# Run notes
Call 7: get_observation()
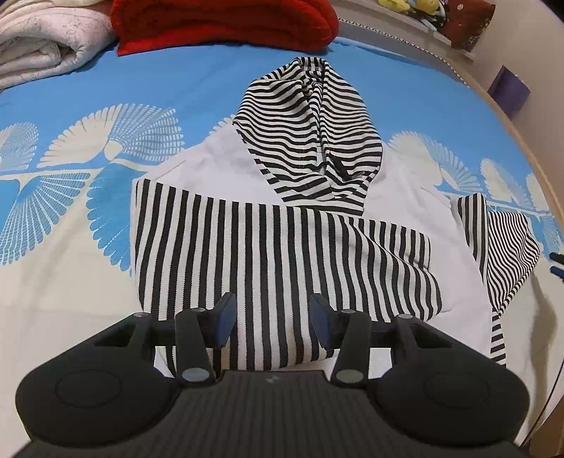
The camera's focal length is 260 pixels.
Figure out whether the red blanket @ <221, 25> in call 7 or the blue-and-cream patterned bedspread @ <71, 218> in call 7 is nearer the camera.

The blue-and-cream patterned bedspread

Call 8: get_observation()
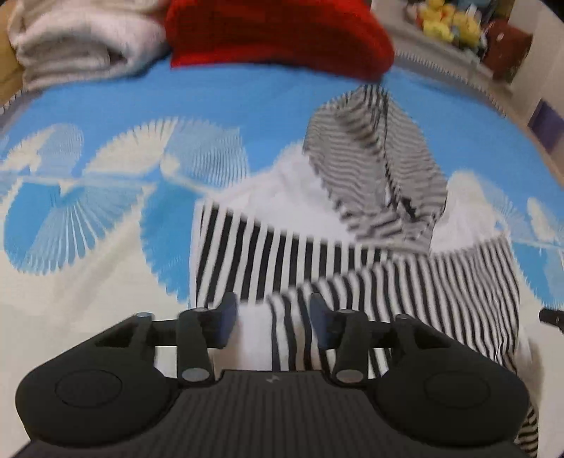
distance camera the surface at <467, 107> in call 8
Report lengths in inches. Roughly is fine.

25 in

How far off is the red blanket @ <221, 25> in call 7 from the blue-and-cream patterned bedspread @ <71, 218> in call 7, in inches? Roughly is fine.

22 in

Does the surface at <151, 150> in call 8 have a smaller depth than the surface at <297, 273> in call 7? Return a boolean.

False

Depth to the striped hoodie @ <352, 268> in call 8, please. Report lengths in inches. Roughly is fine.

11 in

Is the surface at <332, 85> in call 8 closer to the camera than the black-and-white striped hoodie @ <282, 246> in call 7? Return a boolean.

False

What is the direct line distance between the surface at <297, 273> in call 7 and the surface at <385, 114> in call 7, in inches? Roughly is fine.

16 in

